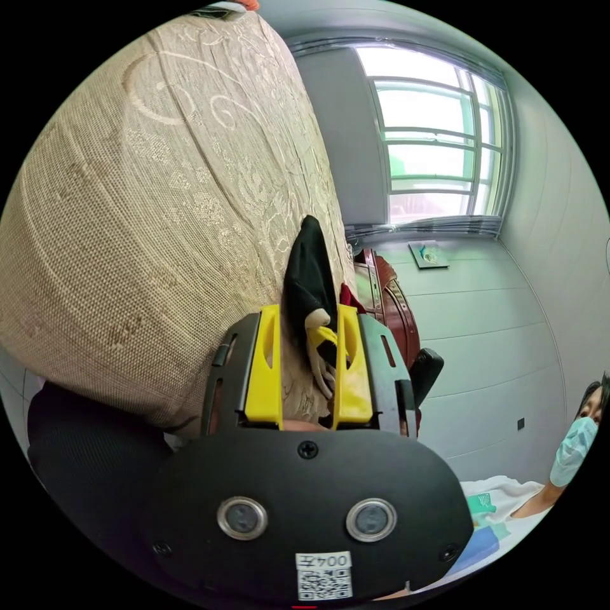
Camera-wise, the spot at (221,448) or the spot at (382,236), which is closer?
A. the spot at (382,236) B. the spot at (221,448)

B

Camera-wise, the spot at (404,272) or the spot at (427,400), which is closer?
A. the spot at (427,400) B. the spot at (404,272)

A

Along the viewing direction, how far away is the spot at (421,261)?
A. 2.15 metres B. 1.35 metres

A

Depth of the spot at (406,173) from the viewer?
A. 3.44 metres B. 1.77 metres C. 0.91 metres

B

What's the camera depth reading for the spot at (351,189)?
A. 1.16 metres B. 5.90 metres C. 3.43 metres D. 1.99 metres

D

